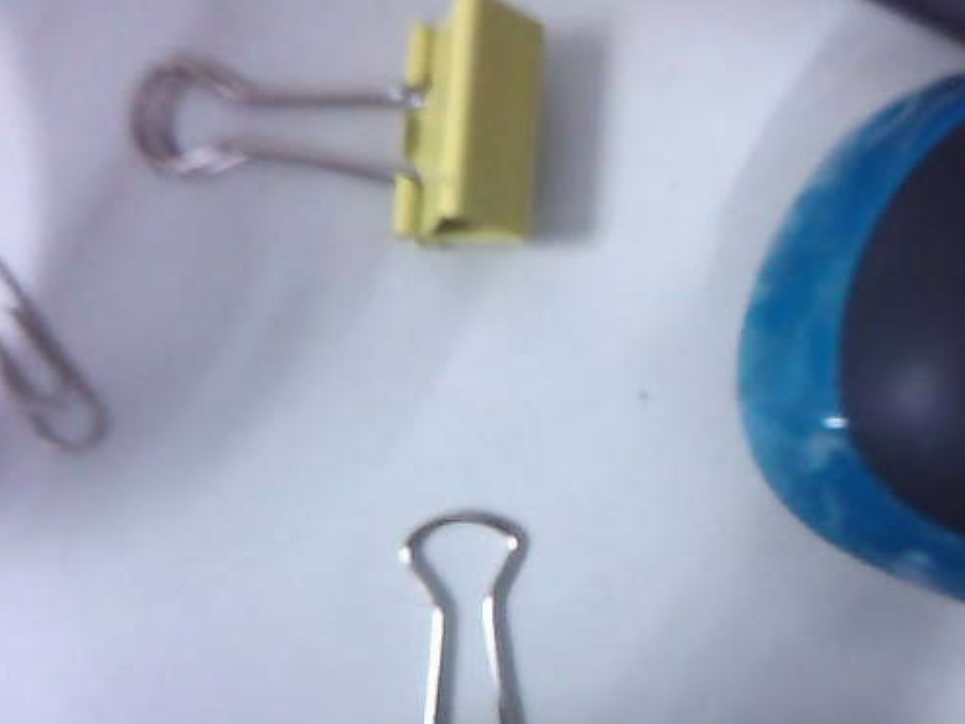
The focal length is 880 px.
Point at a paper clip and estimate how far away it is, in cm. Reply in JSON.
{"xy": [469, 96], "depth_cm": 9.7}
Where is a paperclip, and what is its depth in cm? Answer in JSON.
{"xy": [53, 394], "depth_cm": 10.9}
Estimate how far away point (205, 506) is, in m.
0.109
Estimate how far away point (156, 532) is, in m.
0.109
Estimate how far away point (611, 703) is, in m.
0.109
